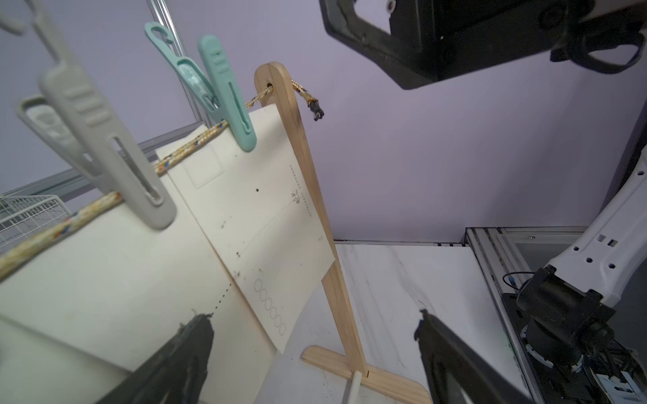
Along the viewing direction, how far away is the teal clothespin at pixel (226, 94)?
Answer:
12.7 centimetres.
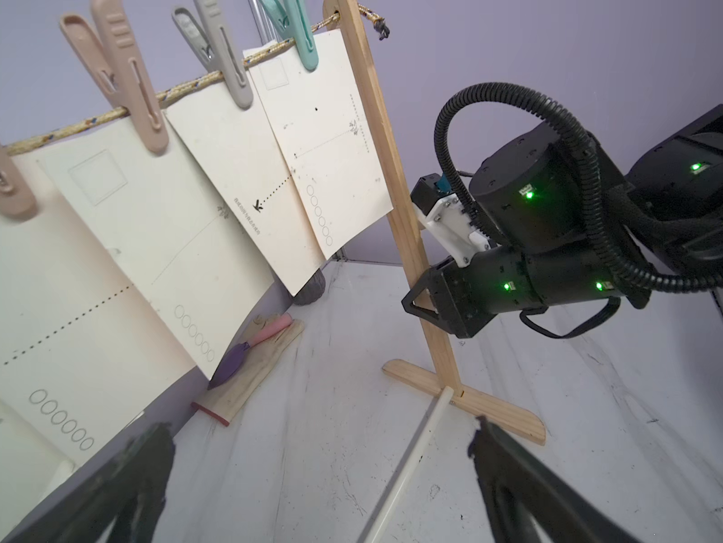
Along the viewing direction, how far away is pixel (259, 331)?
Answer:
62.8 centimetres.
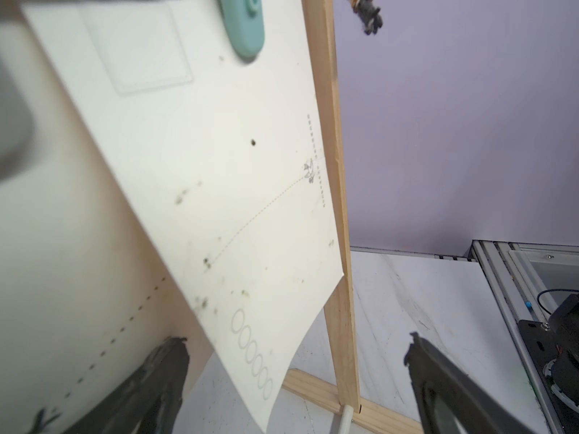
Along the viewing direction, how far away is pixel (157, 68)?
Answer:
6.8 centimetres.
